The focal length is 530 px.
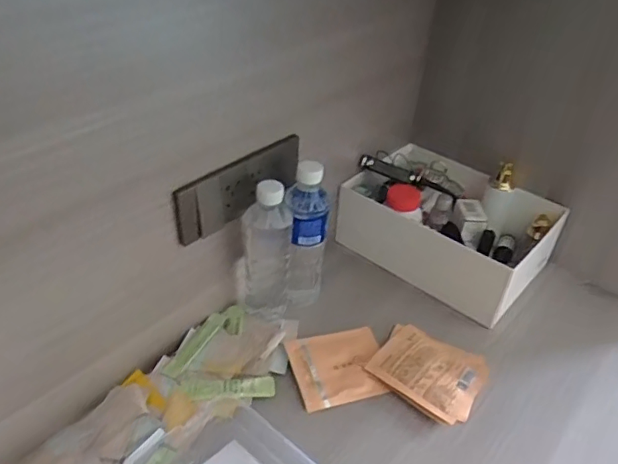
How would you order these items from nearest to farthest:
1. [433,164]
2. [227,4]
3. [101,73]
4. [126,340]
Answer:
[101,73], [227,4], [126,340], [433,164]

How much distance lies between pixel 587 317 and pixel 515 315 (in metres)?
0.117

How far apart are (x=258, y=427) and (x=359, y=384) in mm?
142

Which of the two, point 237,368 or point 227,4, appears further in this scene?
point 237,368

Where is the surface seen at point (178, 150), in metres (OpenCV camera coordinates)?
(-0.134, -0.084, 0.545)

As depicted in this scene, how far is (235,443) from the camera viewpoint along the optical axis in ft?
1.914

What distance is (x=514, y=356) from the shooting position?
70.7 cm

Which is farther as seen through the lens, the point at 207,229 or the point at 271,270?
the point at 271,270

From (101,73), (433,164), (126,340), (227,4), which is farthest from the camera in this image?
(433,164)

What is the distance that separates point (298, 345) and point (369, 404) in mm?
122

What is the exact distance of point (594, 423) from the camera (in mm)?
659

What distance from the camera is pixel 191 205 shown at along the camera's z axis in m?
0.598

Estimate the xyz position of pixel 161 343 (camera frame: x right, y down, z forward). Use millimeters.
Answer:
(-193, 145, 695)

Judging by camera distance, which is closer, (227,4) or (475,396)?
(227,4)

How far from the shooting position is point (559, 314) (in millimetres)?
774

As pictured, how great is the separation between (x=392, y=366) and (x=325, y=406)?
10.2 cm

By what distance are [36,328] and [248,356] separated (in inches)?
10.01

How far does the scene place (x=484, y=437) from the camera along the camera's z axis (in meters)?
0.657

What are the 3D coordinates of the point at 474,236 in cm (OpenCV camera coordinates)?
(24.7, 0.6, 79.3)

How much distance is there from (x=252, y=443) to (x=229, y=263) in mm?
242

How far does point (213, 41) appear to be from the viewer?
53.5 centimetres

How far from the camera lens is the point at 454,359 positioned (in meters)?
0.703

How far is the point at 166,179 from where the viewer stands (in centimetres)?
56.1
